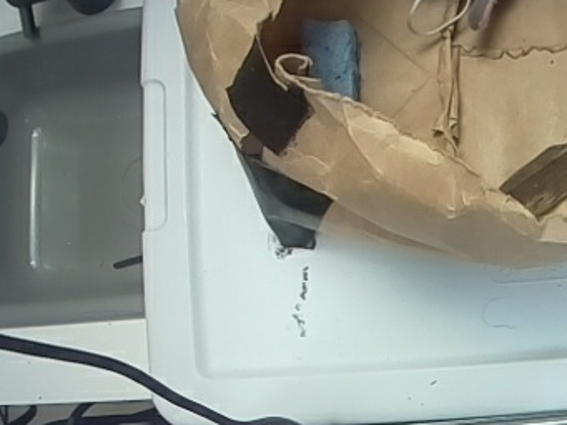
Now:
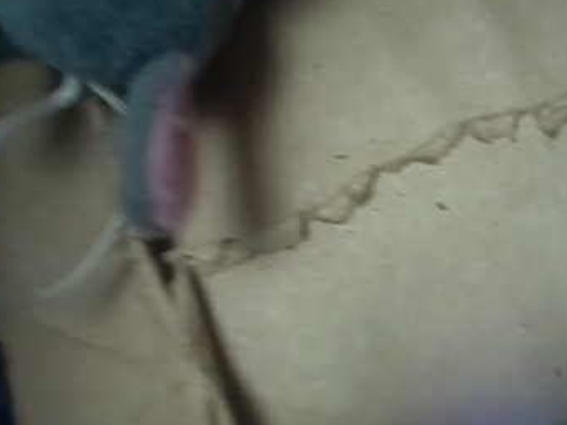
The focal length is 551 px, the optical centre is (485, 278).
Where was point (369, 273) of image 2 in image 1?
[517, 78]
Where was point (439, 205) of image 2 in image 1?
[548, 66]
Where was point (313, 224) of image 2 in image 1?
[505, 55]
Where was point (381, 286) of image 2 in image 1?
[519, 84]
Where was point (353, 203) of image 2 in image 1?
[521, 54]
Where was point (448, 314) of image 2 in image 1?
[537, 102]
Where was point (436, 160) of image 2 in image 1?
[554, 52]
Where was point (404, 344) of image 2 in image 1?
[518, 105]
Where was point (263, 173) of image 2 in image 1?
[495, 32]
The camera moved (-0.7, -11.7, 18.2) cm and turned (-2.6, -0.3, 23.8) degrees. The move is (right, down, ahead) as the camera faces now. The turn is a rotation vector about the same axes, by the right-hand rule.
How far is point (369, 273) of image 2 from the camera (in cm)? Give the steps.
Same point in image 1: (517, 78)
Lens distortion: small
With the camera's turn undone = (517, 78) rotated by (2.6, 0.3, -23.8) degrees = (430, 54)
Shift in y = 54 - 273 = -219 px
Pixels from centre = 54 - 278 = -224 px
Depth = (focal length × move down - pixels from centre × move ahead) / shift = (551 × (-11.7) - (-224) × 18.2) / (-219) = (-6446.7 - (-4076.8)) / (-219) = -2369.9 / (-219) = 10.8 cm
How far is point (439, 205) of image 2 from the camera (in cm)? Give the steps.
Same point in image 1: (548, 66)
Lens distortion: small
With the camera's turn undone = (548, 66) rotated by (2.6, 0.3, -23.8) degrees = (454, 29)
Shift in y = 29 - 205 = -176 px
Pixels from centre = 29 - 278 = -249 px
Depth = (focal length × move down - pixels from centre × move ahead) / shift = (551 × (-11.7) - (-249) × 18.2) / (-176) = (-6446.7 - (-4531.8)) / (-176) = -1914.9 / (-176) = 10.9 cm
